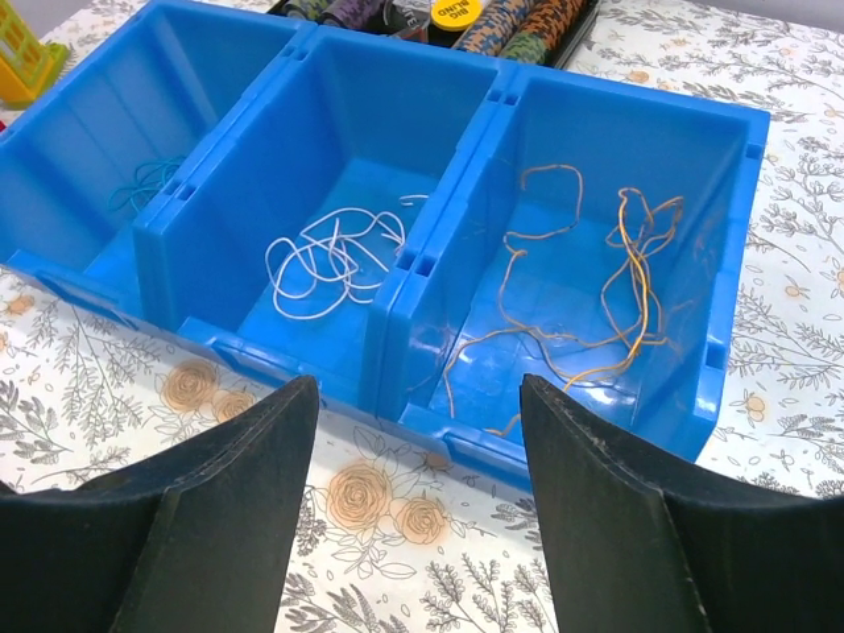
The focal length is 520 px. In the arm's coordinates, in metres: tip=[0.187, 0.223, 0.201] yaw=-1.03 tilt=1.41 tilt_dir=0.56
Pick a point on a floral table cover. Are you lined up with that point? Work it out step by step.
Floral table cover: at (414, 543)
Spot straight below the gripper: (449, 514)
Error right in the picture ~ -0.021 m
Error up in the picture ~ -0.017 m
Picture right, in the arm's axes = (cos(yaw), sin(yaw)) = (cos(-1.03), sin(-1.03)) = (0.515, -0.857)
Picture up, in the arm's axes = (-sin(yaw), cos(yaw)) = (0.857, 0.515)
Move = error right * picture right + error up * picture up = -0.021 * (0.515, -0.857) + (-0.017) * (0.857, 0.515) = (-0.025, 0.009) m
Goal = tip + move = (0.187, 0.223) + (-0.025, 0.009) = (0.162, 0.232) m
Distance to move = sqrt((-0.025)**2 + 0.009**2) = 0.027 m
Lined up (within 0.02 m)? 0.027 >= 0.02, so no
